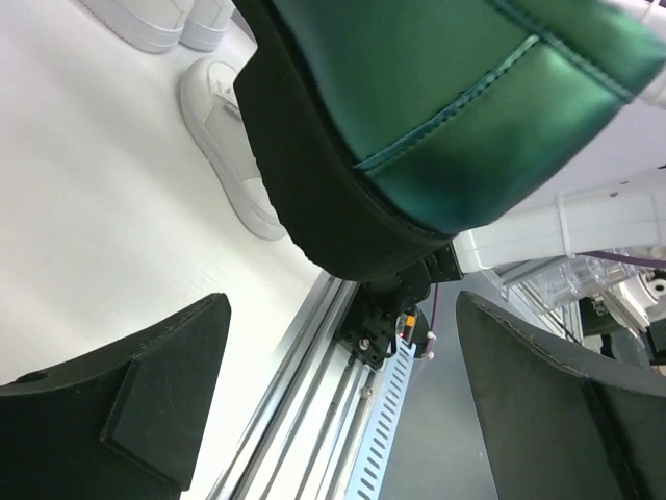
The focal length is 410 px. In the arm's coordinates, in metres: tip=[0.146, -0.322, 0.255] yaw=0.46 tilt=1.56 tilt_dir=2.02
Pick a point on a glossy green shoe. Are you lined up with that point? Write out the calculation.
Glossy green shoe: at (403, 119)
Spot straight below the gripper: (340, 303)
Offset right in the picture ≈ -0.028 m (measured in the arm's xy plane; from this camera angle, the point appears right of the landing spot)
Offset up in the picture ≈ 0.016 m
Picture right, in the arm's axes = (cos(yaw), sin(yaw)) = (cos(0.46), sin(0.46)) = (0.896, 0.444)
Picture up, in the arm's axes = (-sin(yaw), cos(yaw)) = (-0.444, 0.896)
Move = offset right * picture right + offset up * picture up = -0.028 * (0.896, 0.444) + 0.016 * (-0.444, 0.896) = (-0.032, 0.002) m
Goal = tip + move = (0.146, -0.322) + (-0.032, 0.002) = (0.114, -0.320) m
Distance to move = sqrt((-0.032)^2 + 0.002^2) = 0.032 m
Lined up (within 0.02 m)? 0.032 >= 0.02, so no
